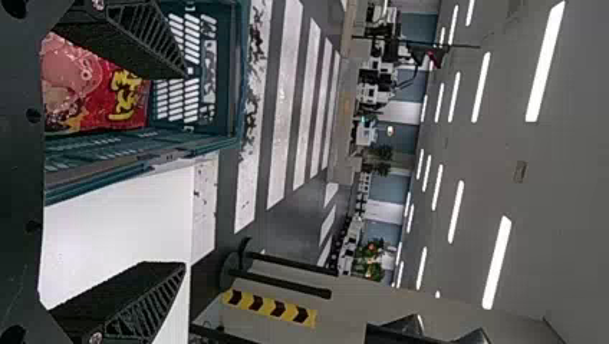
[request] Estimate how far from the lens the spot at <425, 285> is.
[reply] 7.65 metres
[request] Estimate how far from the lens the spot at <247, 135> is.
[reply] 2.62 metres
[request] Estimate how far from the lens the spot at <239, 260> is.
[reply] 2.84 metres
